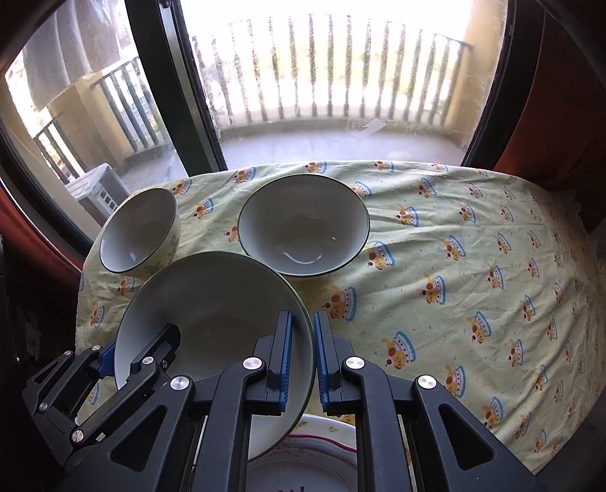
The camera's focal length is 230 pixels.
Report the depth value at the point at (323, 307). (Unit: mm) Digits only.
238
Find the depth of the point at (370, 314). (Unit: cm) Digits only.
23.8
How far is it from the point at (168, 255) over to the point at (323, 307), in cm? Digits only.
18.4
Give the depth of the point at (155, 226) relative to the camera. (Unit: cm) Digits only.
26.7
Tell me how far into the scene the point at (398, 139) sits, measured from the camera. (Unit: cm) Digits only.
51.3
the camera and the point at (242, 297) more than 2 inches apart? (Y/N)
Y
